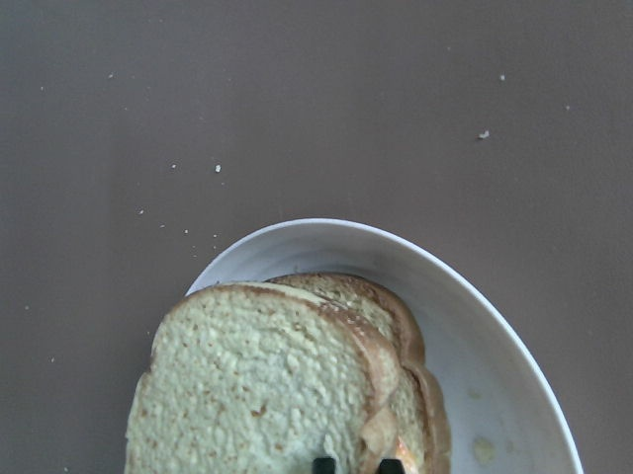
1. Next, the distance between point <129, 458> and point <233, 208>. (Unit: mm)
approx 133 millimeters
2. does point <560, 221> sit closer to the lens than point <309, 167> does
yes
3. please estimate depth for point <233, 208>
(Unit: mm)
That's 257 millimeters.
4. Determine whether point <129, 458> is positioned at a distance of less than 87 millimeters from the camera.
no
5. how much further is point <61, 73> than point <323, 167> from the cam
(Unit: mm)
by 159 millimeters
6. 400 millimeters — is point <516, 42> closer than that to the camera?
yes
